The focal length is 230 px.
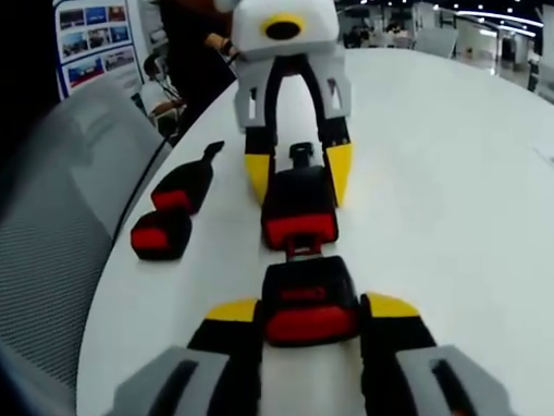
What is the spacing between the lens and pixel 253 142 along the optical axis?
175 millimetres

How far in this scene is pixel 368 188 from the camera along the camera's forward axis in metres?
0.193

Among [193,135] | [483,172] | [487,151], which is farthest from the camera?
[193,135]

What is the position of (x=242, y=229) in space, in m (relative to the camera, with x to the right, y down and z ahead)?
(-0.029, 0.018, 0.191)

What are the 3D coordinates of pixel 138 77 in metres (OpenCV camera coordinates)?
(-1.369, -1.196, 1.639)

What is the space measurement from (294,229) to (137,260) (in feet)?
0.510

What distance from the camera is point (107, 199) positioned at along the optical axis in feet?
0.795

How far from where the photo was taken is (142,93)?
170.1 cm

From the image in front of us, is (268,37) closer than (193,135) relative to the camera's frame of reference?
Yes

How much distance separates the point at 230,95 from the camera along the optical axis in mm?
608

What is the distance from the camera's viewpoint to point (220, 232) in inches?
7.58

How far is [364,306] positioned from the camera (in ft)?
0.313

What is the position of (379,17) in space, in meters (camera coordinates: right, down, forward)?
(2.426, -4.804, 3.860)

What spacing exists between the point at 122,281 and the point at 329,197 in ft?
0.647

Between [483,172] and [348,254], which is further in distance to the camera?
[483,172]

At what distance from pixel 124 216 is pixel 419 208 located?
12.62 inches

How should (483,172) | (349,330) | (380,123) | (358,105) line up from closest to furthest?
(349,330) < (483,172) < (380,123) < (358,105)

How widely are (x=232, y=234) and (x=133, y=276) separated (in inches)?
4.11

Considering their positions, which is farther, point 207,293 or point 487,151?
point 487,151

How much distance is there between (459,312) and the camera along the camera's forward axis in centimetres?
9.4

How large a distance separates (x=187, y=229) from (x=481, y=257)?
0.238 meters

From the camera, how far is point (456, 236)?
0.132 metres

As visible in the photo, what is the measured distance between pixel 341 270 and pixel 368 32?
6.480 metres
